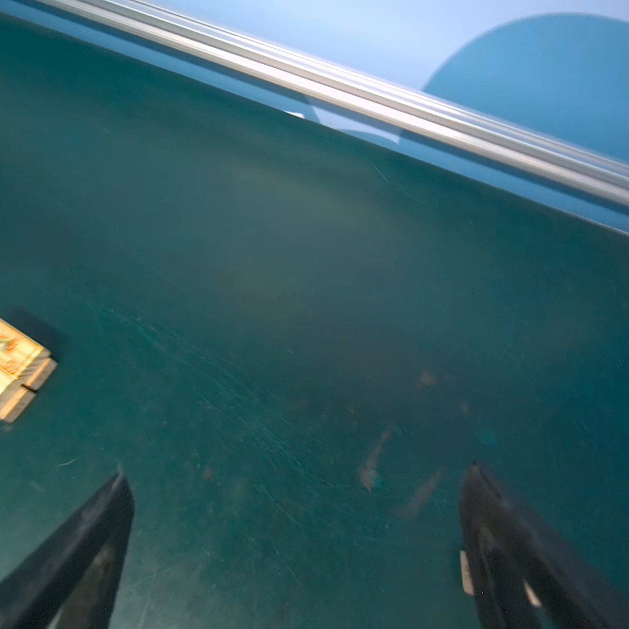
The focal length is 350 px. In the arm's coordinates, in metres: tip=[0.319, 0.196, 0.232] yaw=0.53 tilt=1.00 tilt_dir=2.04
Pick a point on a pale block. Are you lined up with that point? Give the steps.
Pale block: at (21, 398)
Going straight down, the gripper lands at: (250, 501)
Offset right in the picture: about -0.190 m
Offset up in the picture: about 0.068 m
Picture right, in the arm's axes = (cos(yaw), sin(yaw)) = (cos(0.53), sin(0.53)) = (0.863, 0.506)
Picture up, in the arm's axes = (-sin(yaw), cos(yaw)) = (-0.506, 0.863)
Move = offset right * picture right + offset up * picture up = -0.190 * (0.863, 0.506) + 0.068 * (-0.506, 0.863) = (-0.198, -0.037) m
Target = tip + move = (0.319, 0.196) + (-0.198, -0.037) = (0.121, 0.159) m
Distance to move = sqrt((-0.198)^2 + (-0.037)^2) = 0.201 m
Lined up (within 0.02 m)? 0.201 >= 0.02, so no
